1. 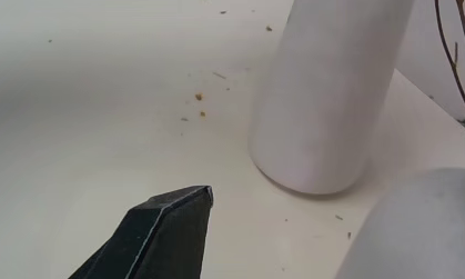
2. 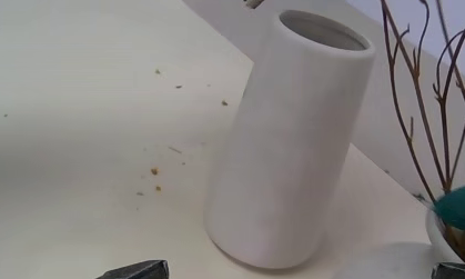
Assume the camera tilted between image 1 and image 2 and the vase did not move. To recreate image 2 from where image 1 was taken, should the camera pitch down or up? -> up
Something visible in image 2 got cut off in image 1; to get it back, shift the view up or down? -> up
